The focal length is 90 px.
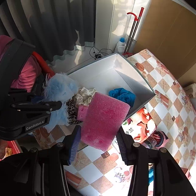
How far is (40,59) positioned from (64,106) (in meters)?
0.559

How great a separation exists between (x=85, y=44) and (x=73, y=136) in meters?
1.359

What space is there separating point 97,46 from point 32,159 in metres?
1.356

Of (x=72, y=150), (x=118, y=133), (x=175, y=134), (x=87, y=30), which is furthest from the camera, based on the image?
(x=87, y=30)

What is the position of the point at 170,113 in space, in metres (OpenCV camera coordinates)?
(0.340, 0.066, 0.332)

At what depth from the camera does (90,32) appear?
0.972 meters

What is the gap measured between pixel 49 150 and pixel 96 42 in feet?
4.339

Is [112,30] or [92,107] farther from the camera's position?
[112,30]

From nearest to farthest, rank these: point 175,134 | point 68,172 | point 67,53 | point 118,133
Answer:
point 118,133 < point 68,172 < point 175,134 < point 67,53

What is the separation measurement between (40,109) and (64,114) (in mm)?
84

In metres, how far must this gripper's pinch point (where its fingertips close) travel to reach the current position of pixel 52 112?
0.110

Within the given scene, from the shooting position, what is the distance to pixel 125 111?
0.325ft

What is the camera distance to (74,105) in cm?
28.9

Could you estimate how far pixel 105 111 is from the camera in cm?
10.2

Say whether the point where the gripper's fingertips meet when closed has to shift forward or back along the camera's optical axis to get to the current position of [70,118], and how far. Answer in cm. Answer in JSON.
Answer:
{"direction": "forward", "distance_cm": 15.0}

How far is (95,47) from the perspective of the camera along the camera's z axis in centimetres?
120.6

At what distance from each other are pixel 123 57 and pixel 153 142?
0.309 m

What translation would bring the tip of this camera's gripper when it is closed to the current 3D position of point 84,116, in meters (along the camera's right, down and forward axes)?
(-0.043, 0.013, 0.154)

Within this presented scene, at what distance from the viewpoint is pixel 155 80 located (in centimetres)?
39.1

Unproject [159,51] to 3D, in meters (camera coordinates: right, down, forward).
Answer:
(0.515, -0.400, 0.581)

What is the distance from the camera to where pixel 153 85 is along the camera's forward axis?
37.9 centimetres

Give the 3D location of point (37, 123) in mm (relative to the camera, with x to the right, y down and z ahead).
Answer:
(-77, 31, 97)

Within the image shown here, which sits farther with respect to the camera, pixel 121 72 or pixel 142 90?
pixel 121 72

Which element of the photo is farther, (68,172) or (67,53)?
(67,53)

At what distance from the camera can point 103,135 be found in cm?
10.1

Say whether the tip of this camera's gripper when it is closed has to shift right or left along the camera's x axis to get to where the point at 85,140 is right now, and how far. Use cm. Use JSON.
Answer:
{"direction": "left", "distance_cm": 1.8}

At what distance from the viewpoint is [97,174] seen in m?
0.238
